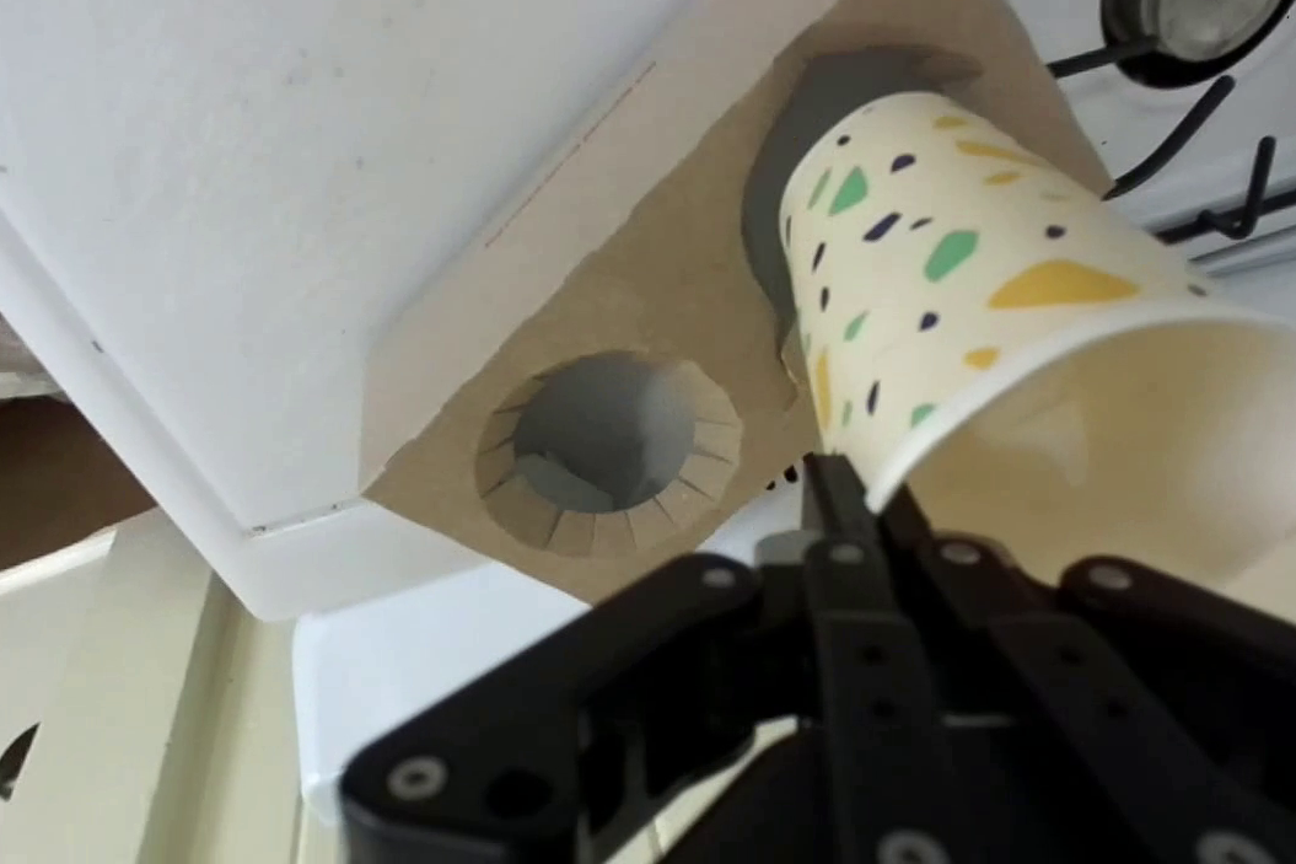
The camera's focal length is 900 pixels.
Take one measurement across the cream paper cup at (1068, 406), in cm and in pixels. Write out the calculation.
Real size ≈ 13.3 cm
Opposite edges: (779, 214), (1274, 543)
Size in pixels = √((1274 - 779)² + (543 - 214)²) = 594 px
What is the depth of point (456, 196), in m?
0.297
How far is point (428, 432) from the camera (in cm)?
25.7
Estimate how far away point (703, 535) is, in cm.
30.6
